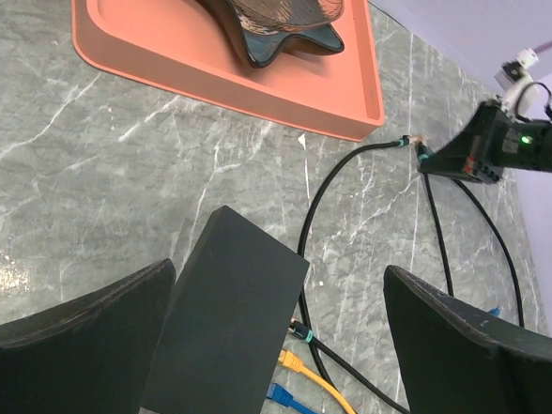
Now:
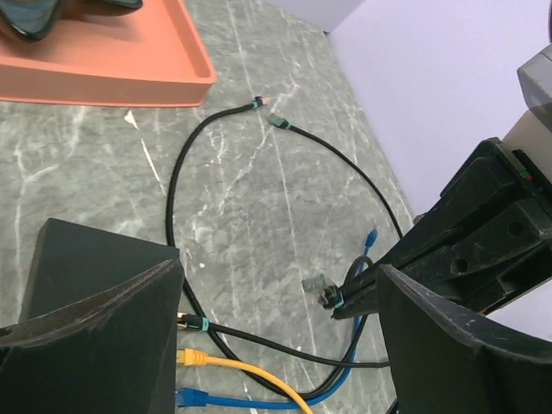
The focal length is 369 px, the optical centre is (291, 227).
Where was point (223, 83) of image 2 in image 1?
[387, 126]
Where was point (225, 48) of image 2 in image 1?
[397, 95]
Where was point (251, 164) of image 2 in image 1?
[389, 206]
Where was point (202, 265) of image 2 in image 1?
[321, 283]
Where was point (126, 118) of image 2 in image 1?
[299, 139]
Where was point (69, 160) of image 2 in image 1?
[249, 162]
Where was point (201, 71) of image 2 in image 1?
[372, 113]
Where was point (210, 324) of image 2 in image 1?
[313, 338]
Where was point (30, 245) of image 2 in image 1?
[203, 221]
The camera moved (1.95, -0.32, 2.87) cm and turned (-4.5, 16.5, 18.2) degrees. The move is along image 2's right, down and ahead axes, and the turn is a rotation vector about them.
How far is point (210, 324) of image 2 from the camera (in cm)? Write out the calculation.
Same point in image 1: (313, 338)
Lens distortion: small
With the camera's turn undone = (313, 338) rotated by (4.5, -16.5, -18.2) degrees = (237, 313)
Shift in x = 237 - 210 = 27 px
Pixels from centre = 237 - 291 = -54 px
Depth = (focal length * move right - pixels from centre * move ahead) / shift = (369 * 1.95 - (-54) * 2.87) / 27 = (719.55 - (-154.98)) / 27 = 874.53 / 27 = 32.4 cm
